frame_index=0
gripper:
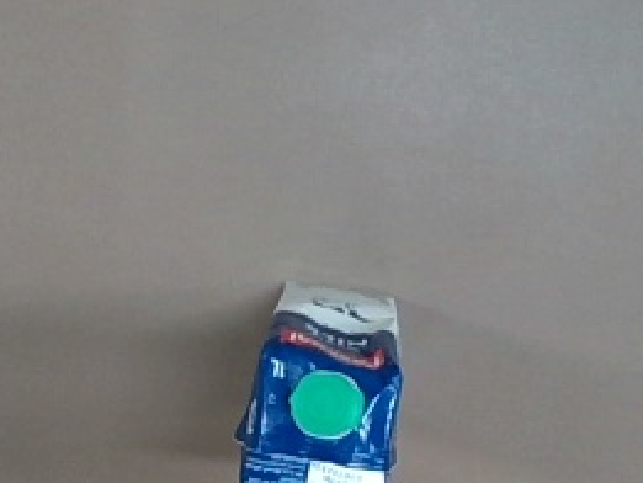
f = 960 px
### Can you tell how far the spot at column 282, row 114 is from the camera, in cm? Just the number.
64

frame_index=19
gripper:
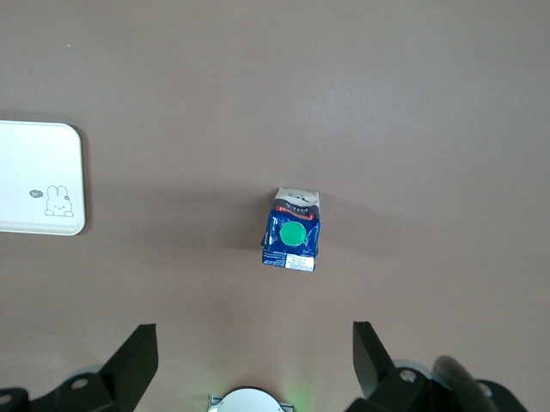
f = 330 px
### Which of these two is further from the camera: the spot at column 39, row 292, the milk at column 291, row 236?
spot at column 39, row 292

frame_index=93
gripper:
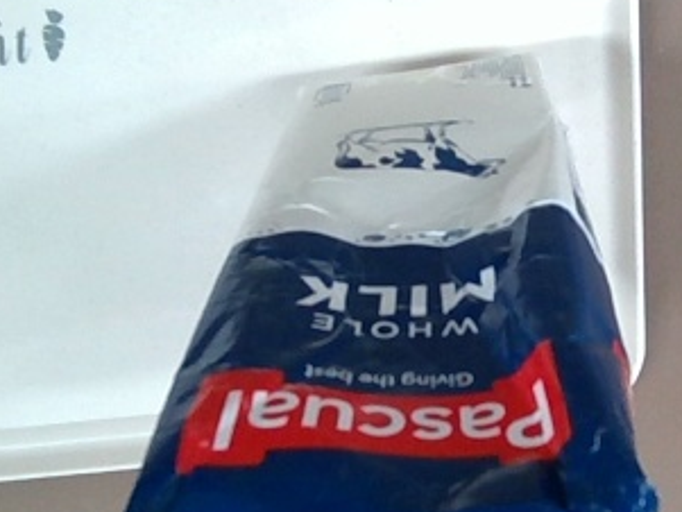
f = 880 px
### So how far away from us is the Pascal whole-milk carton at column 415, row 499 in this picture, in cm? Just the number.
10

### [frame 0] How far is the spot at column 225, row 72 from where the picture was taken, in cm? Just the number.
64

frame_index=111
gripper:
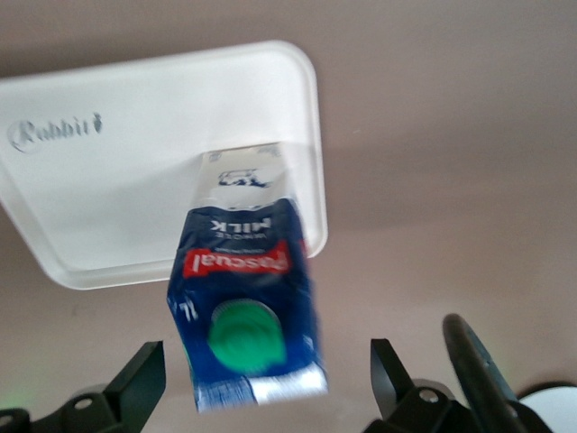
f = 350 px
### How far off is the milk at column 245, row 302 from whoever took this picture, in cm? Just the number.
16

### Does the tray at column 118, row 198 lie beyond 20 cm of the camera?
yep

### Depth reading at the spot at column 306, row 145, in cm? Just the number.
33

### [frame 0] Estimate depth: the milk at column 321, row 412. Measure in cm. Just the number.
45

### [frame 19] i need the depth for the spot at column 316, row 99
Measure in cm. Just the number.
60

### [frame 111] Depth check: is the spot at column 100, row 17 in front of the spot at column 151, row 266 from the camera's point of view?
yep

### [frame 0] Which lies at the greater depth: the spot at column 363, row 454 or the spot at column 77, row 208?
spot at column 77, row 208

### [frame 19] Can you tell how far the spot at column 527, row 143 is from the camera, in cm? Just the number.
59

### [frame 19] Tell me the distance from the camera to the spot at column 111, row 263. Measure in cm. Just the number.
69

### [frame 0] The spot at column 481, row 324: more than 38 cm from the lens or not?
yep

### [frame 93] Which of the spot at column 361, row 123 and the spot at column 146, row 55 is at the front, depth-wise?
spot at column 361, row 123

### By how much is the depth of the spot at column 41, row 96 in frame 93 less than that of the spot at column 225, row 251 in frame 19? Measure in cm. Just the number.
34

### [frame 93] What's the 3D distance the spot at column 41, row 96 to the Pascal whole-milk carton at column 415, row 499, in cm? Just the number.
27

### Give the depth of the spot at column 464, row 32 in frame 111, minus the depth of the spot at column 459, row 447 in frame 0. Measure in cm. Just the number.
-37

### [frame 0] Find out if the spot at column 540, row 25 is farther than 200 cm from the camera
nope

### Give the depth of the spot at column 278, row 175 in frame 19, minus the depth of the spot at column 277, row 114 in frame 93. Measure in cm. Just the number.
31

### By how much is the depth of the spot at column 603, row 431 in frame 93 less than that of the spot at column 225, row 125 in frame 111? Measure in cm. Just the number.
21

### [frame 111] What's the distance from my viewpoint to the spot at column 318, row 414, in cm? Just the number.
58

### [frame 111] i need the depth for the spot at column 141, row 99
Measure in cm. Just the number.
30

